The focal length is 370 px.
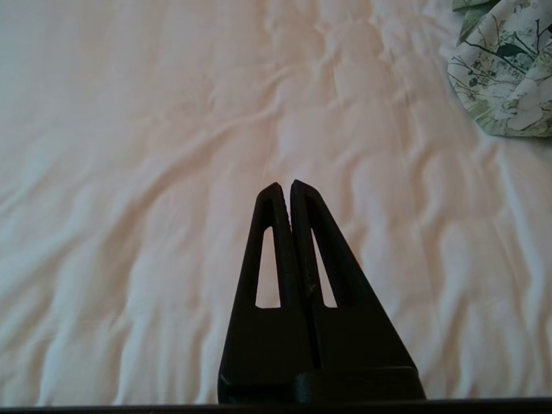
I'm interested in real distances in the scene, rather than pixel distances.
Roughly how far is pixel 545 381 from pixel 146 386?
0.873 feet

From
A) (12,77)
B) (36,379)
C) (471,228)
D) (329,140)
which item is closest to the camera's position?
(36,379)

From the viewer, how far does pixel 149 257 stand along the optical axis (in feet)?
0.980

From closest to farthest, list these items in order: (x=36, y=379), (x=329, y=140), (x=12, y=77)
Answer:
(x=36, y=379), (x=329, y=140), (x=12, y=77)

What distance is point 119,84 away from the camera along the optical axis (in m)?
0.400

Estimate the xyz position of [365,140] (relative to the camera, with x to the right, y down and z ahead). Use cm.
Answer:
(8.3, -6.2, 35.1)

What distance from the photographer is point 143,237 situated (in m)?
0.307

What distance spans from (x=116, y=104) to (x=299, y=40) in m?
0.215

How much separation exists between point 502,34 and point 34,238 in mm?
454

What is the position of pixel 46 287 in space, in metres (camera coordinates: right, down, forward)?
(-0.184, 0.065, 0.285)

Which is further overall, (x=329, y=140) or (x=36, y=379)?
(x=329, y=140)

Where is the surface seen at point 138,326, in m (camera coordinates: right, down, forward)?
(-0.104, 0.090, 0.272)

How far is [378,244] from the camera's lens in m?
0.300

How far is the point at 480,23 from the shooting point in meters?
0.356

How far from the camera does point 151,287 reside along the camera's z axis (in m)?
0.286

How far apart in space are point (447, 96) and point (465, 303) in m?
0.209

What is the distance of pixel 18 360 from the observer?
0.848ft

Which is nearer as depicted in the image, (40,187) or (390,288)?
(390,288)

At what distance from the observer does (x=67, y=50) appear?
429mm

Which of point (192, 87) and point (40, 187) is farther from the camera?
point (192, 87)

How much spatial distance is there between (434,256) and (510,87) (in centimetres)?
17.7

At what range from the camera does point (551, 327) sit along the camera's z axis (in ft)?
0.871

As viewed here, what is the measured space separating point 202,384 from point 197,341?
30mm
